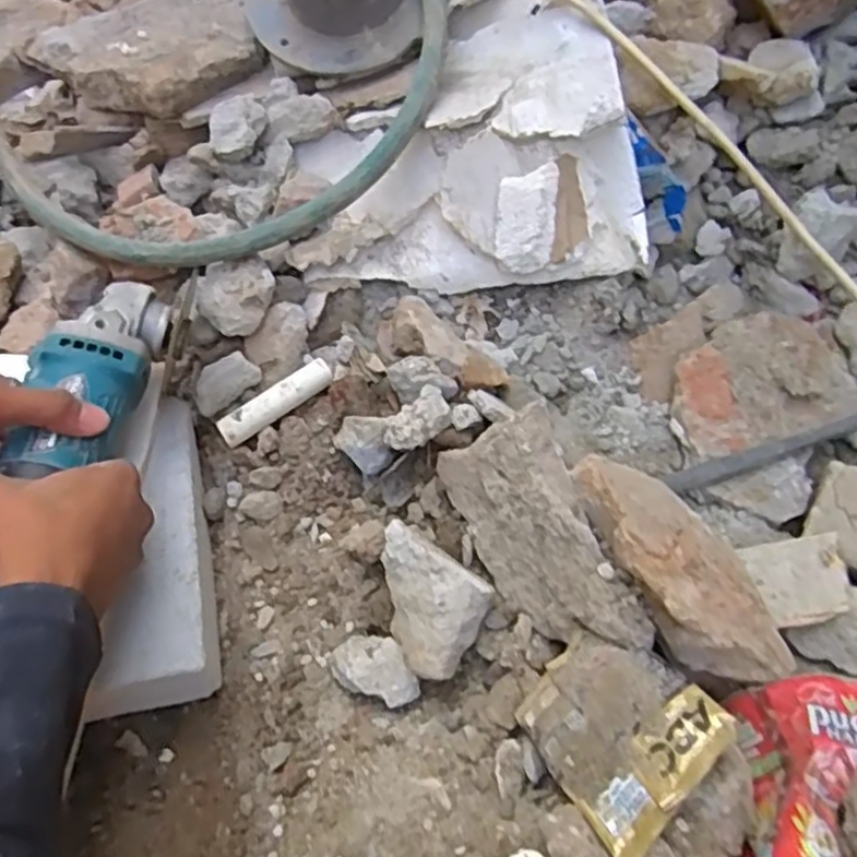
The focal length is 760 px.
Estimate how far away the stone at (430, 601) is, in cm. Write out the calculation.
Edges: (421, 533), (421, 679)
Actual size: about 9.4 cm
Size in pixels = 679 - 533 = 146 px
Distance from the camera = focal length * actual size / size in pixels = 760 * 9.4 / 146 = 48.9 cm
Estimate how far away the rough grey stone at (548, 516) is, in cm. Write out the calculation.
Edges: (525, 408), (648, 652)
Actual size: about 17.4 cm
Size in pixels = sqrt((648 - 525)^2 + (652 - 408)^2) = 273 px
Distance from the camera = focal length * actual size / size in pixels = 760 * 17.4 / 273 = 48.4 cm
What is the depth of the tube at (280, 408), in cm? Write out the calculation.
Edges: (222, 440), (331, 366)
Actual size: about 9.8 cm
Size in pixels = sqrt((331 - 222)^2 + (440 - 366)^2) = 132 px
Distance from the camera = focal length * actual size / size in pixels = 760 * 9.8 / 132 = 56.4 cm
